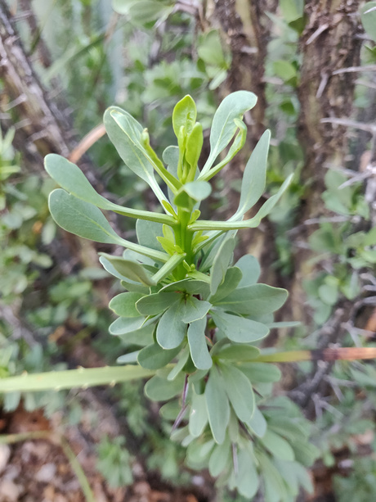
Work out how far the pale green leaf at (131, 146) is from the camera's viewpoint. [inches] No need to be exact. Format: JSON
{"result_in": 7}
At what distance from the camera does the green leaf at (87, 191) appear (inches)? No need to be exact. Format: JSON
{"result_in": 6}
